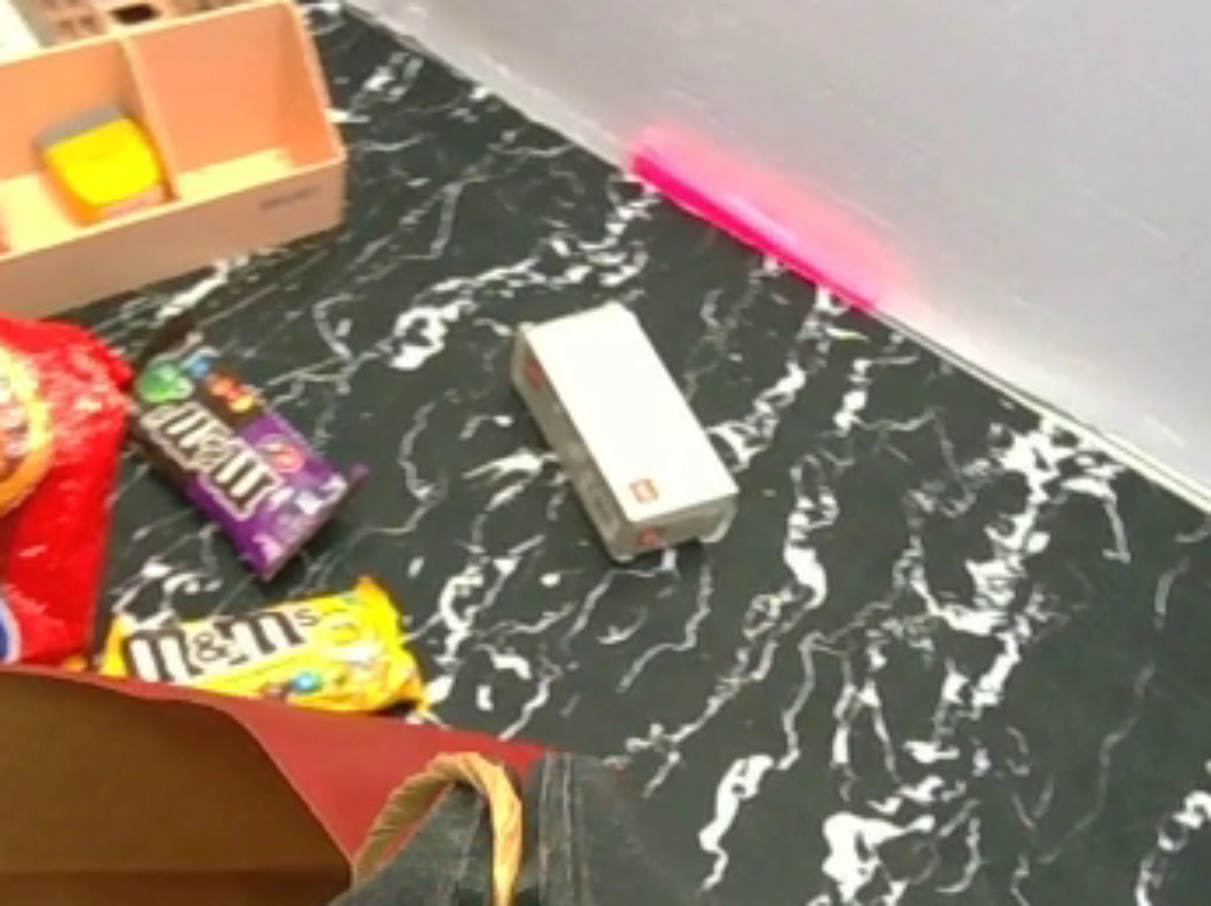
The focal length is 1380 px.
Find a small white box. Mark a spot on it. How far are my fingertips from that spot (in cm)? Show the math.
Where the fingertips would meet: pixel (525, 780), depth ≈ 14.9 cm
Small white box: pixel (649, 473), depth ≈ 60.3 cm
Ahead = object depth − fingertip depth = 60.3 − 14.9 = 45.4 cm
Right of the fingertips ≈ 2.9 cm
Down from the fingertips ≈ -8.3 cm
Straight-line distance = √(ahead² + right² + down²) = √(45.4² + 2.9² + (-8.3)²) = 46.2 cm
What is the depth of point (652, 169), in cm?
75.6
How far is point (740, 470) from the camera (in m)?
0.66
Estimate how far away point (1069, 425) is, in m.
0.72
